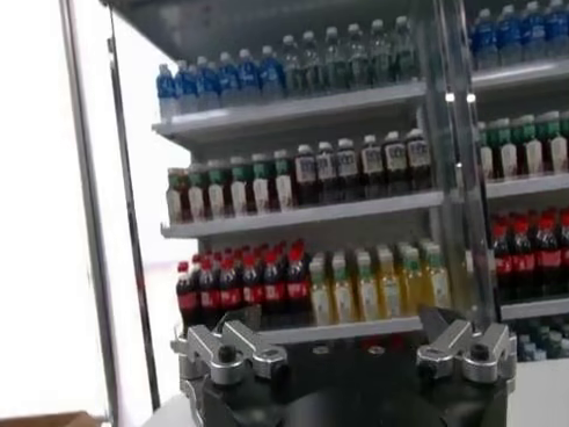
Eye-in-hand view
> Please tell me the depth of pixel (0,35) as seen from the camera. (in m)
2.118 m
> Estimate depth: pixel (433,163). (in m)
1.144 m
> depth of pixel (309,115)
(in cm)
128.2 cm
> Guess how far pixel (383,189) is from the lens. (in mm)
1176 mm
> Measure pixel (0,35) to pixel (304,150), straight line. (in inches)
75.4 in
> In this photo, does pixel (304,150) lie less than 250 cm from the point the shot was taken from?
yep
